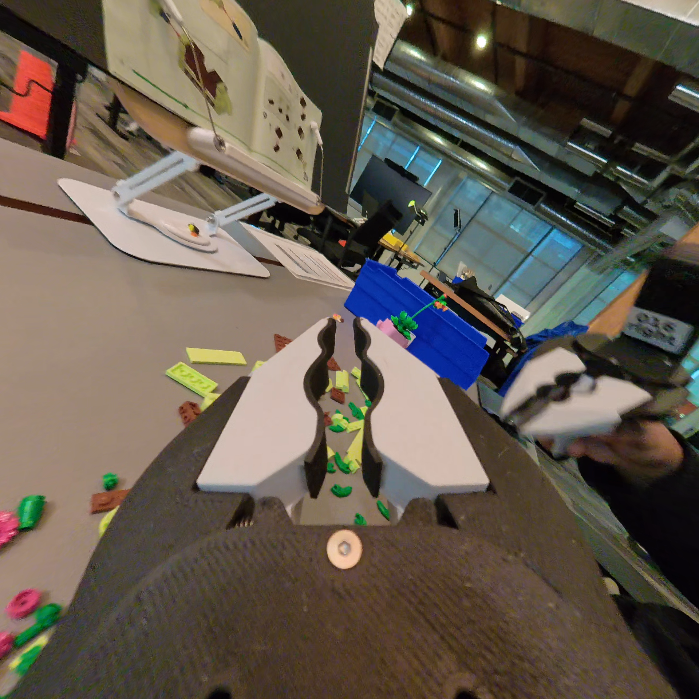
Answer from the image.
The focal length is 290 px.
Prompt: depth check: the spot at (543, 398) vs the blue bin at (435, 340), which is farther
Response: blue bin at (435, 340)

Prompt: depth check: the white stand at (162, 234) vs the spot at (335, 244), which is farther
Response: spot at (335, 244)

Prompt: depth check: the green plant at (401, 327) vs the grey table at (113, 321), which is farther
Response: green plant

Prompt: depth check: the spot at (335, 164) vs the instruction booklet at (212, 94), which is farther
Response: spot at (335, 164)

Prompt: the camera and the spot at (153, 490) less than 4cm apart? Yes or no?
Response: no

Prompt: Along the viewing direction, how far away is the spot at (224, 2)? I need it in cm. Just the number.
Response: 24.2

